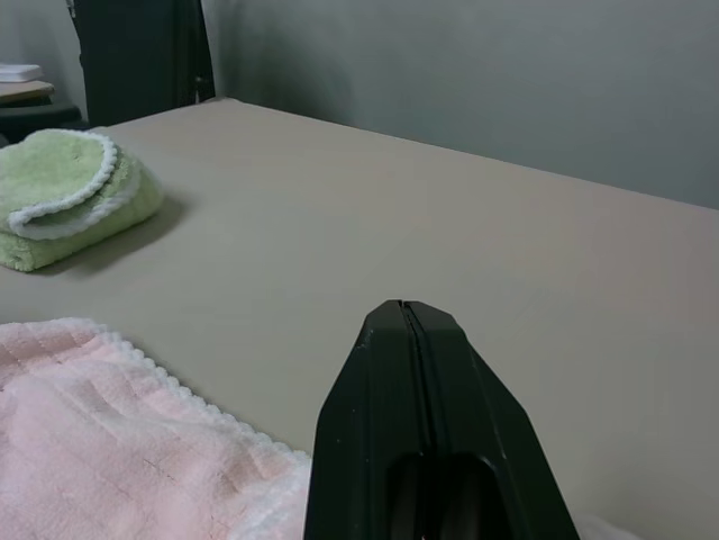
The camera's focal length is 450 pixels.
**Question:** Which is nearer to us in this shot, point 148,392 or point 58,262?
**Answer:** point 148,392

**Question:** Which is nearer to us in this shot, point 522,423 or point 435,48?
**Answer:** point 522,423

**Question:** Which is nearer to us in this shot, point 173,335 or point 64,368?
**Answer:** point 64,368

